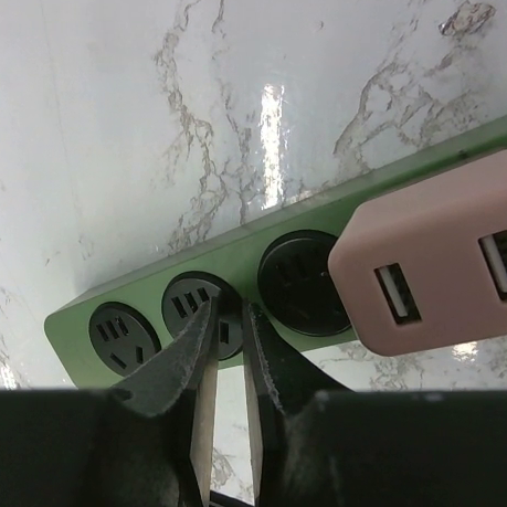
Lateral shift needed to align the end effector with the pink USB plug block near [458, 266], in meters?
right by 0.040m
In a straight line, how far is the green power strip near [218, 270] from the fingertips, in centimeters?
roughly 1.5cm
